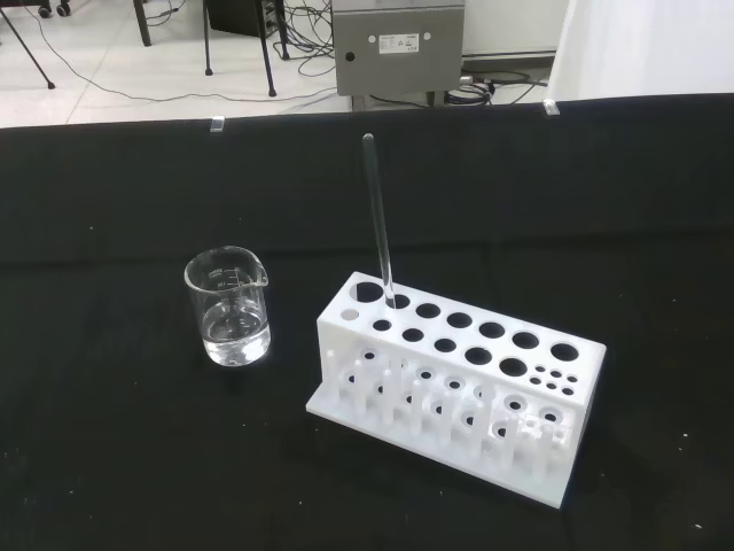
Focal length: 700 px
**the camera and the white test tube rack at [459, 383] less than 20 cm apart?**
No

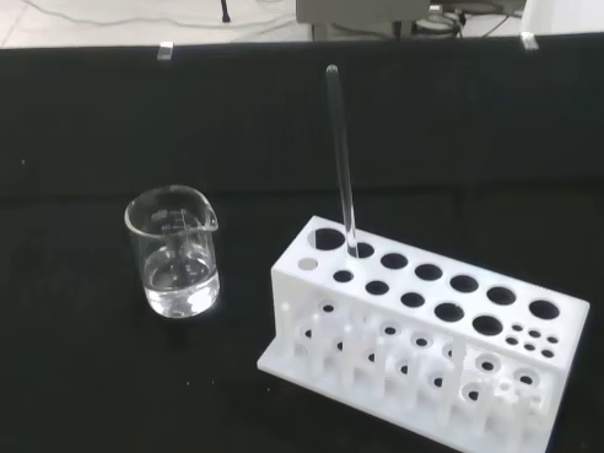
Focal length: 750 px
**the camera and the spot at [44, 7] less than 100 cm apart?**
No

